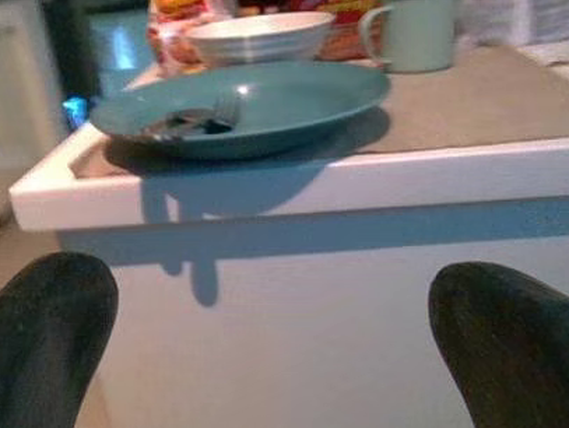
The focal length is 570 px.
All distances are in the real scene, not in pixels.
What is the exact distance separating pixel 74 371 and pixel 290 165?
276 millimetres

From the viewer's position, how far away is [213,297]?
0.392m

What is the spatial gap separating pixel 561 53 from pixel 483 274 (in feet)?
1.899

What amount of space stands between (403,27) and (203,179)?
295 mm

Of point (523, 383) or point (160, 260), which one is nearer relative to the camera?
point (523, 383)

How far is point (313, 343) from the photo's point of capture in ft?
1.346

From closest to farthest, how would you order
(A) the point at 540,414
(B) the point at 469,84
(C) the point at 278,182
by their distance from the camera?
(A) the point at 540,414, (C) the point at 278,182, (B) the point at 469,84

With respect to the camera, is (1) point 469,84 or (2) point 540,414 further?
(1) point 469,84

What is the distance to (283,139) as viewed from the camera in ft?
1.129

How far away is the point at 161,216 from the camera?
14.18 inches

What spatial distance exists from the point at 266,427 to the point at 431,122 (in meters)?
0.262

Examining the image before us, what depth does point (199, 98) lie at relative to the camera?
18.46 inches

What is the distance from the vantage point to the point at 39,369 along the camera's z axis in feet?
0.222

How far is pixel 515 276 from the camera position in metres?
0.090

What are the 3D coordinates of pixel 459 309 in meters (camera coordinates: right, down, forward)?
(0.029, 0.016, 0.099)

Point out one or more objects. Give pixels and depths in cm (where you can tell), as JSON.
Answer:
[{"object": "pale green mug", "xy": [417, 25], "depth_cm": 54.2}, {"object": "white bowl", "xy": [259, 37]}, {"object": "fork", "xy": [188, 119], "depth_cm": 43.1}, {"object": "teal plate", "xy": [245, 107], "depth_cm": 46.9}]

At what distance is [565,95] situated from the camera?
1.482 feet

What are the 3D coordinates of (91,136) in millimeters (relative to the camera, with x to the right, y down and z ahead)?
(-153, -61, 440)
